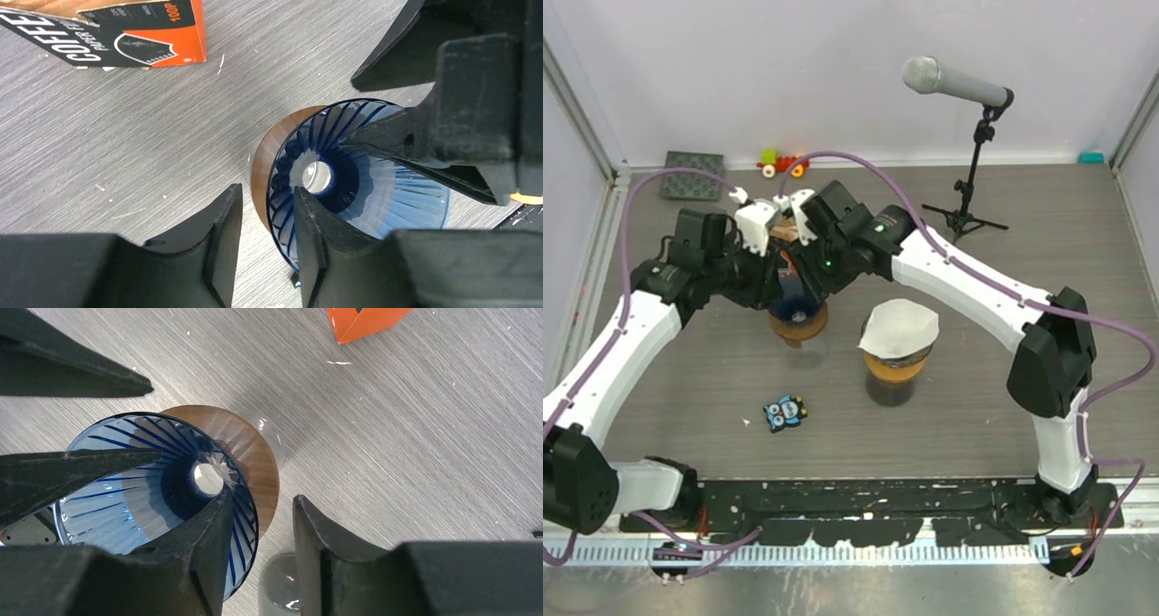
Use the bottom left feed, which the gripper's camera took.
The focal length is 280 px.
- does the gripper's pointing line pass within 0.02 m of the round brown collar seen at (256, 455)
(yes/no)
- Yes.
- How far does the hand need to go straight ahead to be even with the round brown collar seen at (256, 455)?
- Roughly 2.4 cm.
